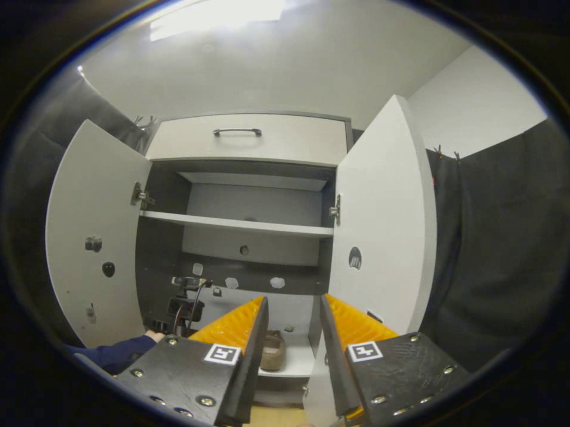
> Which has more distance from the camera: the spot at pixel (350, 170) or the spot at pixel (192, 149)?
the spot at pixel (192, 149)
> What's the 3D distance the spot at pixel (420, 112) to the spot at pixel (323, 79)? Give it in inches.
38.0in
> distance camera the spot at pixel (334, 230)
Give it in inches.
14.8in
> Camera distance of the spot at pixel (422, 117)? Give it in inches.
45.6in
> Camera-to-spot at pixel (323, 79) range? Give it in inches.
52.9in
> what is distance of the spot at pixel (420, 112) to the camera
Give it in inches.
46.4in
